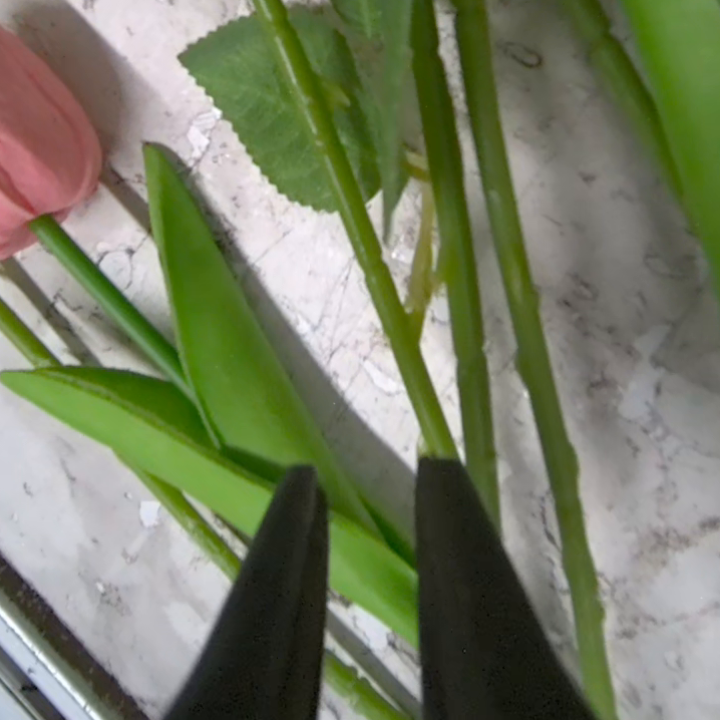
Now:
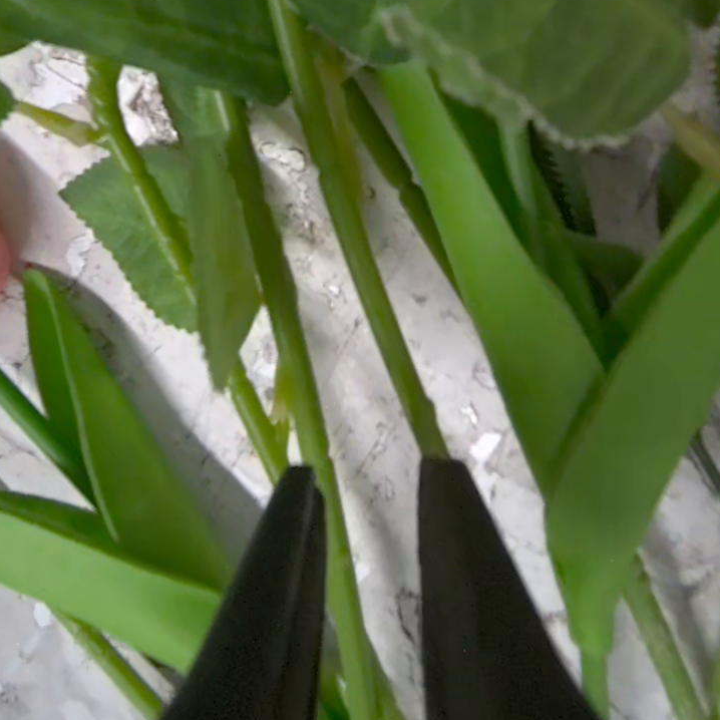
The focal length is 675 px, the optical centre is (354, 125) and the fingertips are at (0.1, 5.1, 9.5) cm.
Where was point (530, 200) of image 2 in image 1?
out of view
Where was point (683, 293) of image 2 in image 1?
out of view
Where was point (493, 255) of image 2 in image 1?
out of view
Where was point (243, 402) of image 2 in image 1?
[378, 289]
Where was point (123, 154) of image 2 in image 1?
[266, 0]
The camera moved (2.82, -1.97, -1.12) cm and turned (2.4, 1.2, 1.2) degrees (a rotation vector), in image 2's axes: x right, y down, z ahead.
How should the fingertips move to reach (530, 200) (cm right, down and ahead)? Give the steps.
Same point in image 1: out of view, so can't triangulate
Estimated depth: about 10.2 cm
Right of the camera = (x - centre x) * depth / focal length = (530 - 354) * 10.2 / 675 = 2.7 cm
Down from the camera = (y - centre y) * depth / focal length = (200 - 125) * 10.2 / 675 = 1.1 cm
Offset = (right, down, depth) - fingertips = (2.7, 1.1, 10.2) - (0.1, 5.1, 9.5) = (2.6, -4.0, 0.7) cm
Between the fingers? no
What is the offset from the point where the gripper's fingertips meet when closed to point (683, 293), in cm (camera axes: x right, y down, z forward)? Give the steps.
Same point in image 1: out of view, so can't triangulate
Estimated depth: about 9.6 cm
Right of the camera: about 4.7 cm
Down from the camera: about 2.2 cm
Offset = (right, down, depth) - fingertips = (4.7, 2.2, 9.6) - (0.1, 5.1, 9.5) = (4.6, -2.9, 0.1) cm
Between the fingers? no
